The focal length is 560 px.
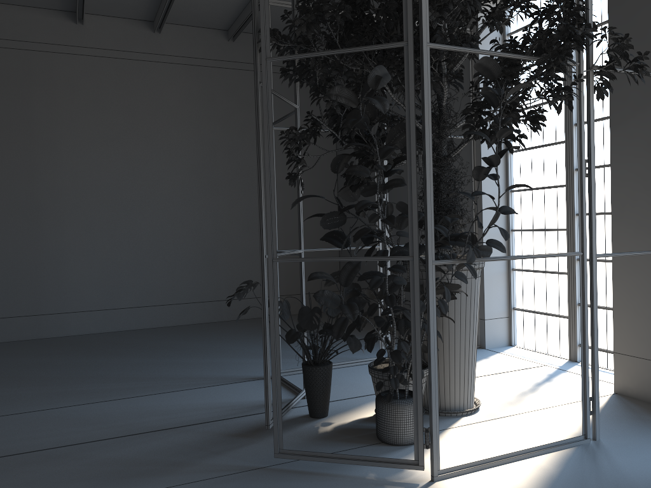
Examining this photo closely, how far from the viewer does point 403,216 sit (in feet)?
12.0

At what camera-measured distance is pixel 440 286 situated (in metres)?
3.72

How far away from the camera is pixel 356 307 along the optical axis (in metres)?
2.96

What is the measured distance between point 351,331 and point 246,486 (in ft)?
3.33

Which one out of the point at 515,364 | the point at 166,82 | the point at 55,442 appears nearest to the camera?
the point at 55,442

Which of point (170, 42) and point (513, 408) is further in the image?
point (170, 42)

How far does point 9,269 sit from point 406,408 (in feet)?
19.7

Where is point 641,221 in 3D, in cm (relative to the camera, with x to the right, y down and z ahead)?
(229, -16, 409)

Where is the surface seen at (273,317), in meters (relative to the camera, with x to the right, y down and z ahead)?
(-0.29, 0.40, 3.11)

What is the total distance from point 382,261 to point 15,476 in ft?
7.74

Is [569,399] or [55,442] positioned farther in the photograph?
[569,399]

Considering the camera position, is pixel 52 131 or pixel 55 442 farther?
pixel 52 131

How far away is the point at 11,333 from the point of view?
727cm

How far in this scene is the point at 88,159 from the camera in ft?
25.0

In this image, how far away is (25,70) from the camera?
7298 mm

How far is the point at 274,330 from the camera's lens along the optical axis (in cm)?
311

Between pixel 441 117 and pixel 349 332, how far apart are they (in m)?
1.68

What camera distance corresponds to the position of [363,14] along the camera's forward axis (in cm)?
381

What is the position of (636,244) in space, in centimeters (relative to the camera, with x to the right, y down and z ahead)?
(228, 1, 413)

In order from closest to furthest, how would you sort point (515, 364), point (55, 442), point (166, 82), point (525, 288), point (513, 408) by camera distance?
1. point (55, 442)
2. point (513, 408)
3. point (515, 364)
4. point (525, 288)
5. point (166, 82)

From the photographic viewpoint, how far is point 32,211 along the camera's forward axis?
7350 millimetres

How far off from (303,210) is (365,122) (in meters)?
6.02

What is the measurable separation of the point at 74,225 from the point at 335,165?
4.99 metres
